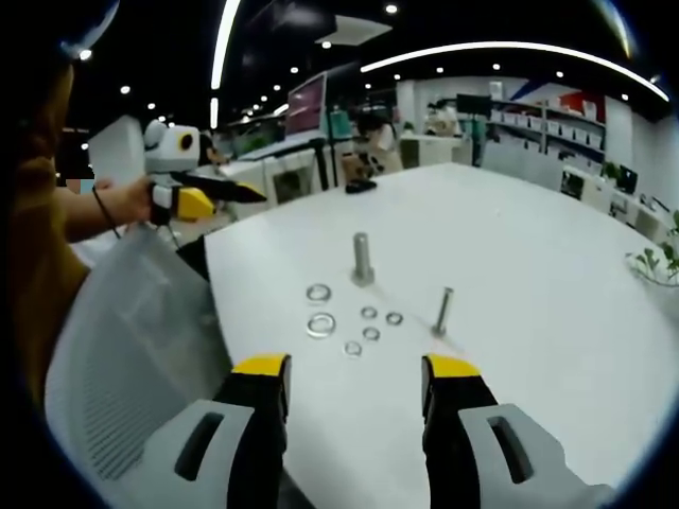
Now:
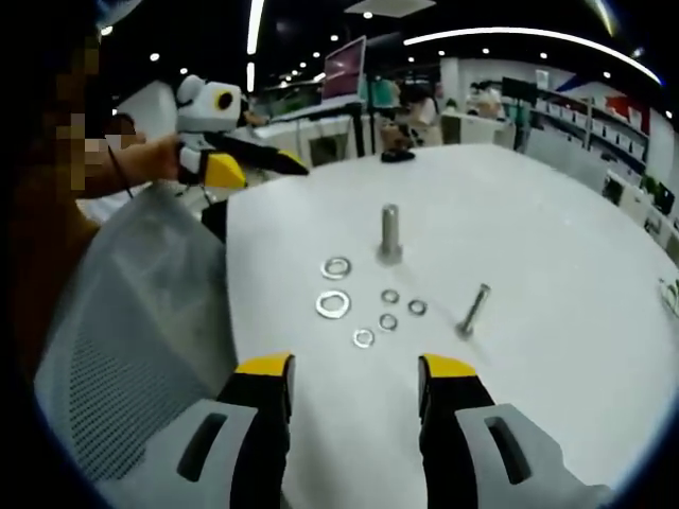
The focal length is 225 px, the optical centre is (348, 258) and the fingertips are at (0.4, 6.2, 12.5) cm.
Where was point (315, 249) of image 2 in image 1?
[295, 280]
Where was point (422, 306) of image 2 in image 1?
[399, 317]
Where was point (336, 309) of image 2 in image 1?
[323, 329]
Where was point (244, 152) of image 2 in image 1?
[211, 187]
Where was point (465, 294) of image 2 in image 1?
[433, 299]
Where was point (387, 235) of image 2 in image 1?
[360, 260]
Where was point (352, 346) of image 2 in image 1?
[342, 357]
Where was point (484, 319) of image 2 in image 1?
[453, 317]
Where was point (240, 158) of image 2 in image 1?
[208, 192]
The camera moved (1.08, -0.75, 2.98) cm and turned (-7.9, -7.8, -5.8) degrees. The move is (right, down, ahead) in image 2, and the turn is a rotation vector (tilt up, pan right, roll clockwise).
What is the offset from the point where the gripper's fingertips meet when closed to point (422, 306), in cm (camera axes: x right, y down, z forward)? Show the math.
Match in image 1: (399, 317)
Lens distortion: small
With the camera's turn undone = (399, 317) rotated by (7.9, 7.8, 5.8) degrees = (426, 293)
Shift in y = 293 − 306 = -13 px
Pixels from centre = 293 − 258 = 35 px
Depth = (focal length × move down − pixels from centre × move ahead) / shift = (225 × (-0.75) − 35 × 2.98) / (-13) = (-168.75 − 104.3) / (-13) = -273.05 / (-13) = 21.0 cm
Right of the camera ≈ 7.3 cm
Down from the camera ≈ 4.8 cm
Offset = (right, down, depth) − fingertips = (7.3, 4.8, 21.0) − (0.4, 6.2, 12.5) = (6.9, -1.4, 8.5) cm
Is that point where the fingertips would close? no
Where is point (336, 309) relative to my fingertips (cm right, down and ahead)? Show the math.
Match in image 1: (323, 329)
Lens distortion: too large to triangulate
Estimated depth ≈ 21.6 cm
Right of the camera = (x − centre x) × depth / focal length = (336 − 348) × 21.6 / 225 = -1.2 cm
Down from the camera = (y − centre y) × depth / focal length = (309 − 258) × 21.6 / 225 = 4.9 cm
Offset = (right, down, depth) − fingertips = (-1.2, 4.9, 21.6) − (0.4, 6.2, 12.5) = (-1.6, -1.3, 9.1) cm
Is that point where the fingertips would close? no
